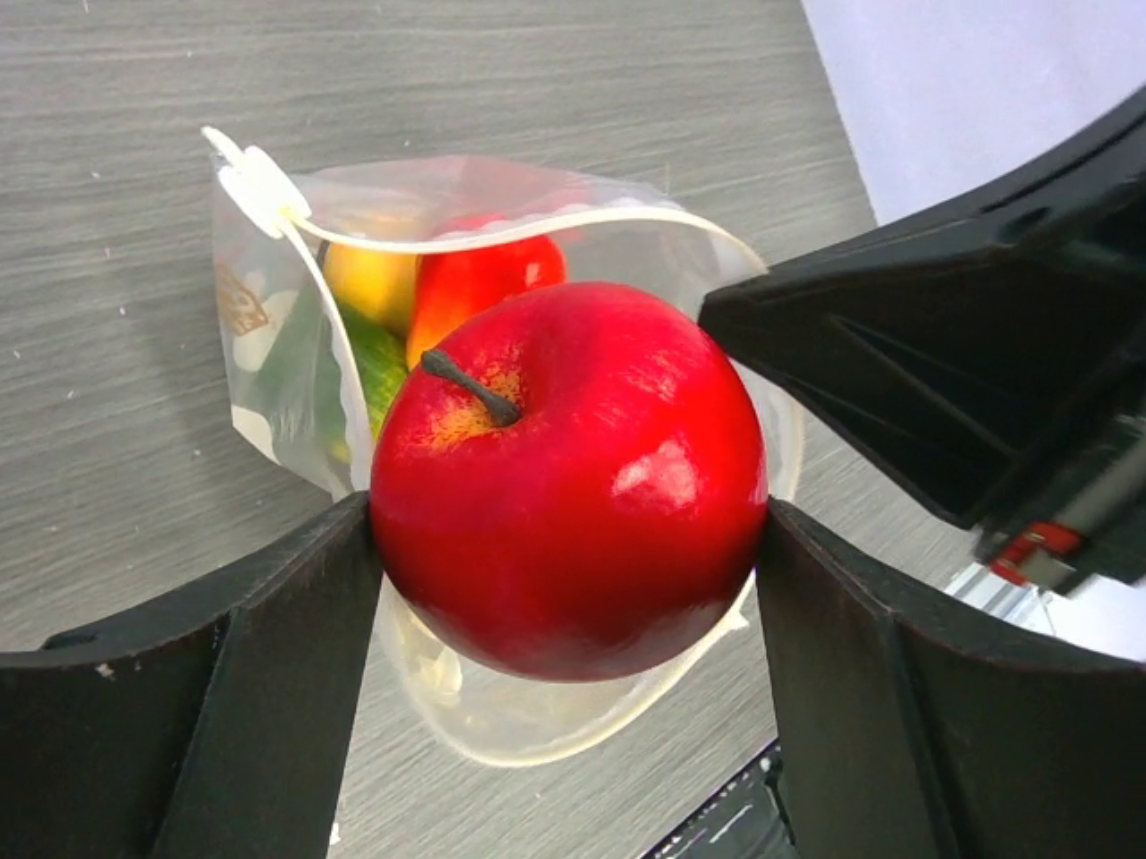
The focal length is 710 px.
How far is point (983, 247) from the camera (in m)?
0.122
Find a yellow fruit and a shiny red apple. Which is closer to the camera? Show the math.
Yellow fruit: pixel (373, 280), depth ≈ 32.0 cm
Shiny red apple: pixel (591, 450), depth ≈ 11.2 cm
Compare the depths: 11.2 < 32.0
Closer: shiny red apple
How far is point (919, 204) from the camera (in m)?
0.641
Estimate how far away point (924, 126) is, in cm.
61.8
